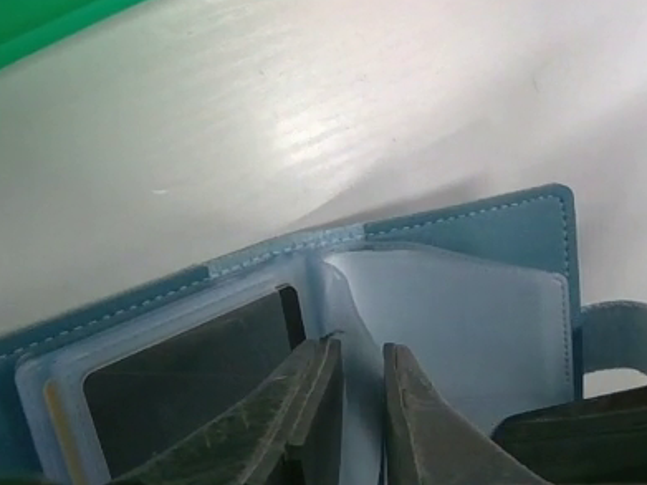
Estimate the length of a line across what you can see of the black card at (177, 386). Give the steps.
Real size ≈ 5.2 cm
Edge pixels: (96, 428), (301, 325)
Size in the image = sqrt((301 - 96)^2 + (428 - 325)^2) = 229 px
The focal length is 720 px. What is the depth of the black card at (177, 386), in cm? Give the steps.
Depth = focal length * real size / size in the image = 720 * 5.2 / 229 = 16.3 cm
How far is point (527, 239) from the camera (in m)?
0.19
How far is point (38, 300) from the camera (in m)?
0.14
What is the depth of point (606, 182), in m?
0.28
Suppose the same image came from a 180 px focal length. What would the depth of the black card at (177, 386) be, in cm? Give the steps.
Depth = focal length * real size / size in the image = 180 * 5.2 / 229 = 4.1 cm
